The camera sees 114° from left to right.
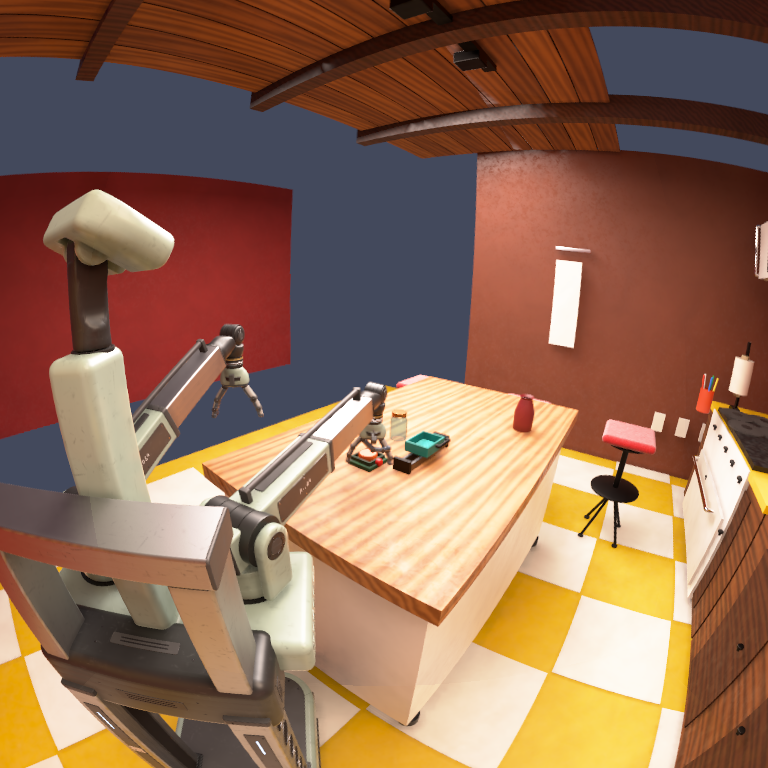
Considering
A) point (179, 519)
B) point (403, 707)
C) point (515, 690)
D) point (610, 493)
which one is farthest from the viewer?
point (610, 493)

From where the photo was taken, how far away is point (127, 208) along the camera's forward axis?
0.356 m

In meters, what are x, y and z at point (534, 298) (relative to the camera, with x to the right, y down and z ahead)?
(1.476, -0.839, 3.514)

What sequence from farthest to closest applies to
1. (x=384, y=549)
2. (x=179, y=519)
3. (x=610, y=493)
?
(x=610, y=493) → (x=384, y=549) → (x=179, y=519)

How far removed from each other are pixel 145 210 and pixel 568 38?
481.6 centimetres

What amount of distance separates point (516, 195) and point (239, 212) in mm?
3913

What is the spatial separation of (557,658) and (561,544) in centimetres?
93.4

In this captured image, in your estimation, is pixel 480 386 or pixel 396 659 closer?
pixel 396 659

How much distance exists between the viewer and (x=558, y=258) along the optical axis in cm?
327.3

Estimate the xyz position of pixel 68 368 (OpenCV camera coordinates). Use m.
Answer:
(-0.396, -0.019, 0.369)

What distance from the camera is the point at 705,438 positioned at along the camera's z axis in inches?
91.13

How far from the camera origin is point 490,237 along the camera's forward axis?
363.6 cm

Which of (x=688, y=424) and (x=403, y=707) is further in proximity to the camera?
(x=688, y=424)

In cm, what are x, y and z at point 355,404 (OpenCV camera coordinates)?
(-7.8, 5.6, 105.4)

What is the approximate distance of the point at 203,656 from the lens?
0.394 meters

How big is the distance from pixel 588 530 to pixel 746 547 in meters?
1.310

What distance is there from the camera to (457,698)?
3.988ft

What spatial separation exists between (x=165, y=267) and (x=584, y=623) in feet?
18.314

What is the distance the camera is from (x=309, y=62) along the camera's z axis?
5.759 feet

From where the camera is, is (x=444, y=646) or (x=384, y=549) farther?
(x=444, y=646)

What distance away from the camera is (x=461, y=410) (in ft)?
6.407

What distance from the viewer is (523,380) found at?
12.360 ft

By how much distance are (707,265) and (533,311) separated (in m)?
1.800
